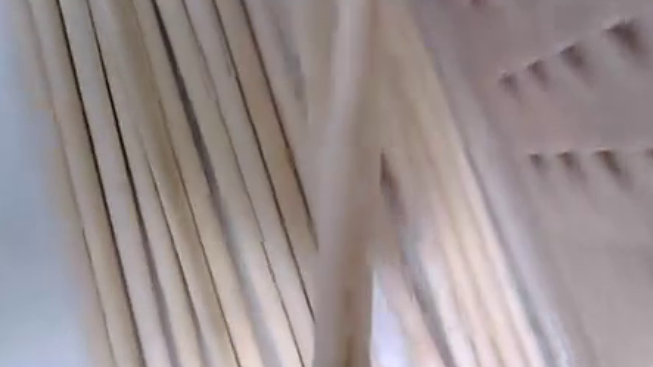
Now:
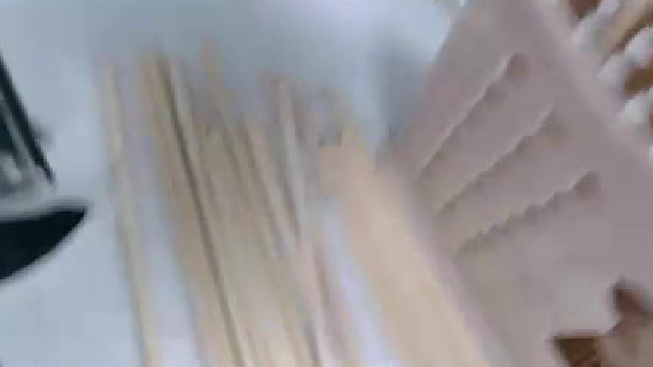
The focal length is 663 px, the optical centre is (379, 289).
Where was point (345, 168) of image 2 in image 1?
out of view
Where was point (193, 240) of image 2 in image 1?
[72, 89]
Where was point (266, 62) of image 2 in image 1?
out of view
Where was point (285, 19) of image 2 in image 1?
out of view
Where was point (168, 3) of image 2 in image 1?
out of view
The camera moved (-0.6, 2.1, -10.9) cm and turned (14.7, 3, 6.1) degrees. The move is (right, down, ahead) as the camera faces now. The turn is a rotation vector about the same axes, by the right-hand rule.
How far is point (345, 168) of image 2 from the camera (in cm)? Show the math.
Same point in image 1: out of view, so can't triangulate
Depth by eye ≈ 26.5 cm
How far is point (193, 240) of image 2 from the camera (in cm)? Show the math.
Same point in image 1: (72, 89)
Lens distortion: small
With the camera's turn undone = (72, 89) rotated by (-14.7, -3, -6.1) degrees = (30, 296)
Disparity in x = 30 - 193 = -163 px
Pixels from centre = 30 - 379 = -349 px
Depth = (focal length × move right - pixels from centre × move ahead) / disparity = (663 × (-0.6) - (-349) × (-10.9)) / (-163) = (-397.8 - 3804.1) / (-163) = -4201.9 / (-163) = 25.8 cm
